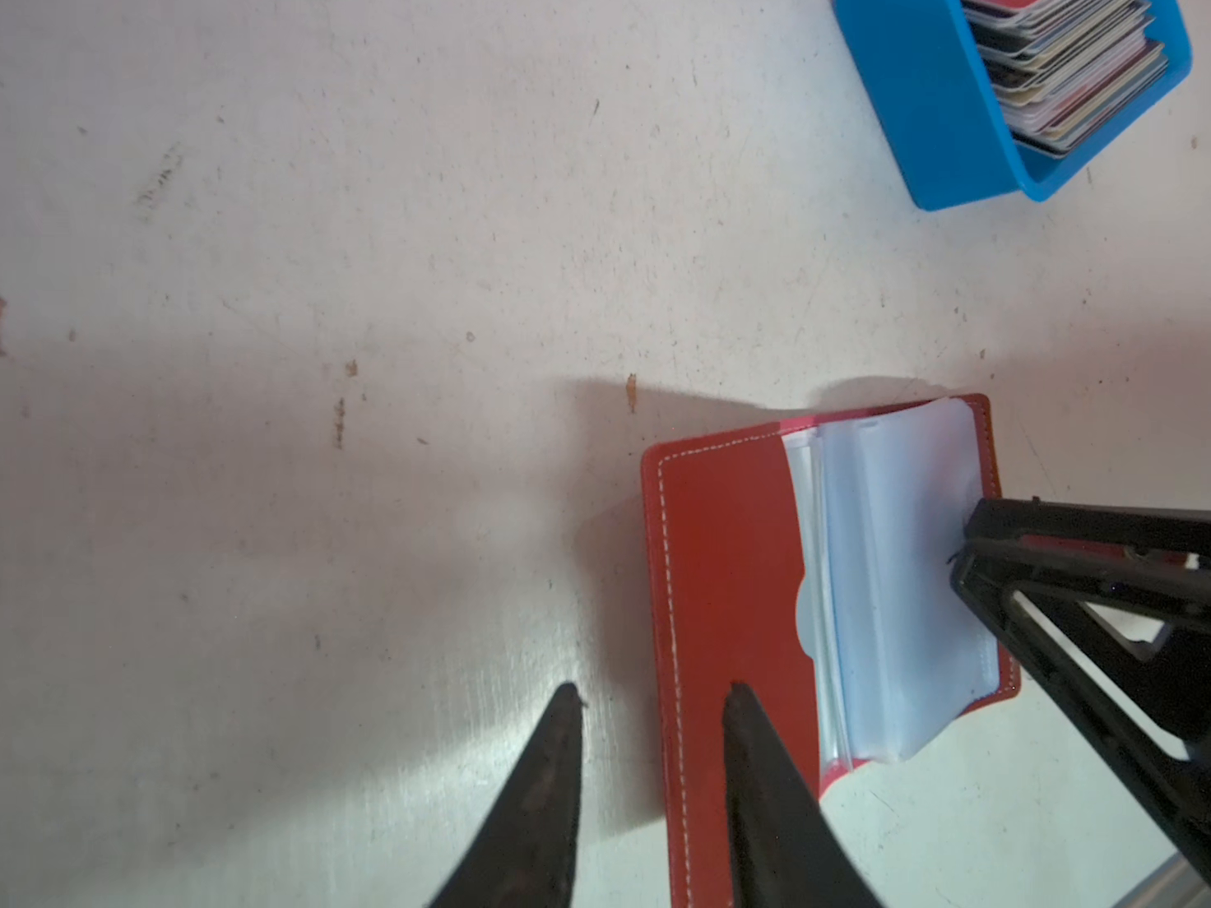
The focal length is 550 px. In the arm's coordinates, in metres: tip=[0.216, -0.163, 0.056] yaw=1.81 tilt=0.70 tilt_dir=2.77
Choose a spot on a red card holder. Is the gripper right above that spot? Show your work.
Red card holder: at (716, 481)
Where the gripper would land: (564, 642)
Error right in the picture ≈ 0.035 m
Error up in the picture ≈ 0.037 m
Picture right, in the arm's axes = (cos(yaw), sin(yaw)) = (cos(1.81), sin(1.81)) = (-0.237, 0.972)
Picture up, in the arm's axes = (-sin(yaw), cos(yaw)) = (-0.972, -0.237)
Move = error right × picture right + error up × picture up = 0.035 × (-0.237, 0.972) + 0.037 × (-0.972, -0.237) = (-0.044, 0.025) m
Target = tip + move = (0.216, -0.163) + (-0.044, 0.025) = (0.172, -0.138) m
Distance to move = √((-0.044)² + 0.025²) = 0.051 m
Lined up (within 0.02 m)? 0.051 ≥ 0.02, so no
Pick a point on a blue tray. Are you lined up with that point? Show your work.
Blue tray: at (897, 5)
Where the gripper would land: (564, 642)
Error right in the picture ≈ 0.091 m
Error up in the picture ≈ 0.168 m
Picture right, in the arm's axes = (cos(yaw), sin(yaw)) = (cos(1.81), sin(1.81)) = (-0.237, 0.972)
Picture up, in the arm's axes = (-sin(yaw), cos(yaw)) = (-0.972, -0.237)
Move = error right × picture right + error up × picture up = 0.091 × (-0.237, 0.972) + 0.168 × (-0.972, -0.237) = (-0.185, 0.049) m
Target = tip + move = (0.216, -0.163) + (-0.185, 0.049) = (0.031, -0.114) m
Distance to move = √((-0.185)² + 0.049²) = 0.191 m
Lined up (within 0.02 m)? 0.191 ≥ 0.02, so no
